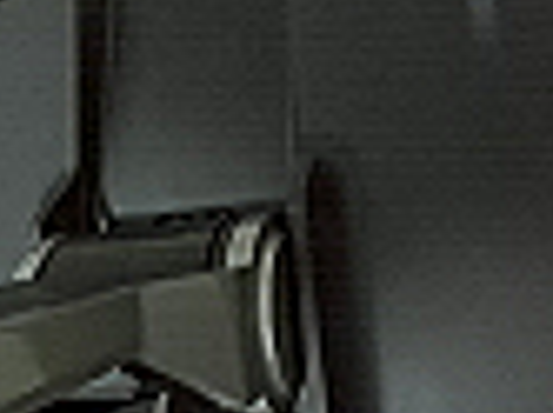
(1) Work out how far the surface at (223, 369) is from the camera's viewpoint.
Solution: Looking through the camera, the surface at (223, 369) is about 0.313 meters away.
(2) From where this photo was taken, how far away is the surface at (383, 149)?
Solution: The estimated depth of the surface at (383, 149) from the camera is 0.408 meters.
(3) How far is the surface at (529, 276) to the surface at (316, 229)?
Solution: Measured in 3D, the distance from the surface at (529, 276) to the surface at (316, 229) is 0.137 meters.
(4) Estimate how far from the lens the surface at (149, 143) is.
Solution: The range from the camera to the surface at (149, 143) is 0.503 meters.
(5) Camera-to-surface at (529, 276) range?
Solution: The camera sees the surface at (529, 276) at a depth of 0.382 meters.
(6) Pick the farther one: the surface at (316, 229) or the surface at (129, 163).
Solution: Looking at the surface at (316, 229) and the surface at (129, 163), the one further back is the surface at (129, 163).
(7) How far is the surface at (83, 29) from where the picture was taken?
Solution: The camera is separated from the surface at (83, 29) by 0.508 meters.
